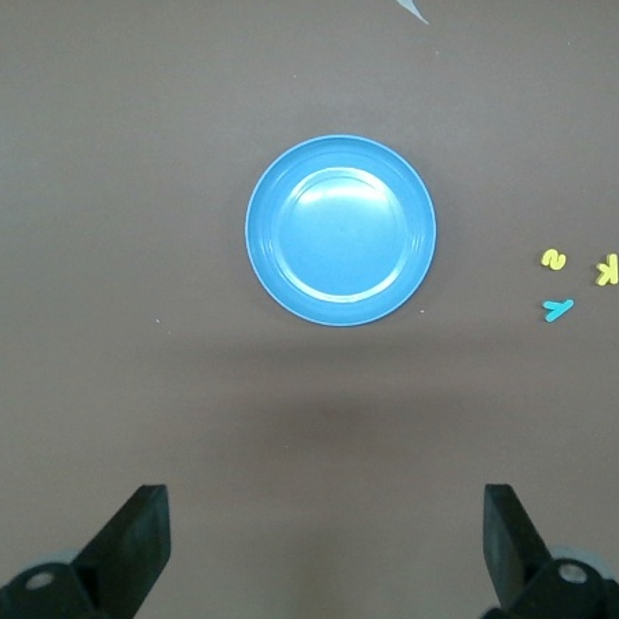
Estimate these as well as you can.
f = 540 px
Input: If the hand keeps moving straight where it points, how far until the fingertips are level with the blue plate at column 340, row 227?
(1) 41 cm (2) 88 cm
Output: (1) 41 cm
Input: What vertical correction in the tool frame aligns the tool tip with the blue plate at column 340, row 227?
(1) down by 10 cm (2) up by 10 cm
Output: (2) up by 10 cm
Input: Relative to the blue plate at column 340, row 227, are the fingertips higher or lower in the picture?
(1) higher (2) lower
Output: (2) lower
